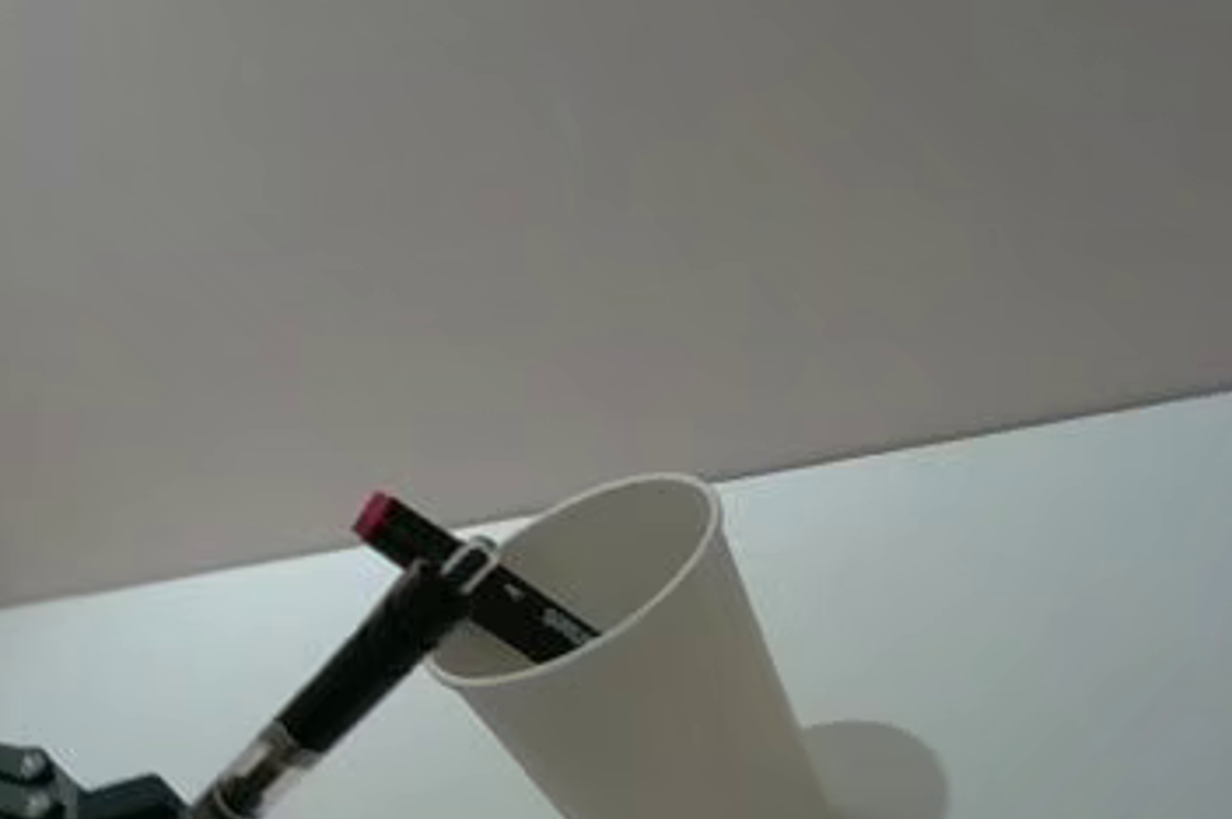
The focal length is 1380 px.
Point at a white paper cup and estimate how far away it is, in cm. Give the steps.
Position in the image: (659, 740)
Endpoints: (558, 803), (758, 627)
Size in pixels = √((758 − 558)² + (803 − 627)²) = 266 px
Actual size ≈ 7.0 cm
Depth = focal length × actual size / size in pixels = 1380 × 7.0 / 266 = 36.3 cm
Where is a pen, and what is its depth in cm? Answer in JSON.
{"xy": [428, 600], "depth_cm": 23.2}
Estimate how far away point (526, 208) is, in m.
0.587
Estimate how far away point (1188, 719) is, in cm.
37.7
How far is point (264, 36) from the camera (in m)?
0.593
